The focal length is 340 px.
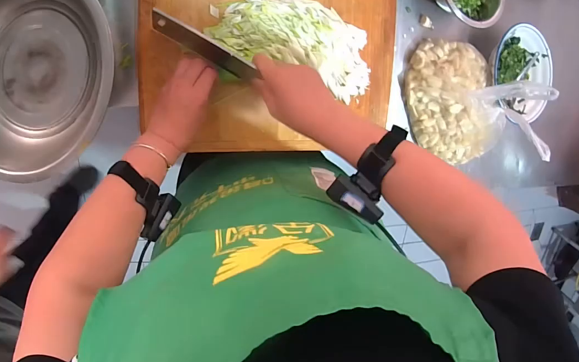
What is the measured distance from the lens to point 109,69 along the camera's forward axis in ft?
1.321

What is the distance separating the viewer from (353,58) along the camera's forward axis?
1.770 feet

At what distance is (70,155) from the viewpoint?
0.439 m

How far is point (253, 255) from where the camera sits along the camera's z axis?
22.0 centimetres

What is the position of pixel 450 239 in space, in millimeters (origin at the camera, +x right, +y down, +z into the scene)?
(166, 59, 318)

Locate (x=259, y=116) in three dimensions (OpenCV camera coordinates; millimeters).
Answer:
(-50, -106, 556)

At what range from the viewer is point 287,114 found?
0.418 meters

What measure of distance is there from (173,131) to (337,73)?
281 millimetres

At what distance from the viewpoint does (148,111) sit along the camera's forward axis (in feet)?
1.610

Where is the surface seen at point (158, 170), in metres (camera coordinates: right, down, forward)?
(-0.168, -0.014, 0.416)

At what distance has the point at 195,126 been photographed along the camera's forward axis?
1.485 feet

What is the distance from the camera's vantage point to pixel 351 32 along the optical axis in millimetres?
522

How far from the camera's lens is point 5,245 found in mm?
536

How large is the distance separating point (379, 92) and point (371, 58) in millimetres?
62
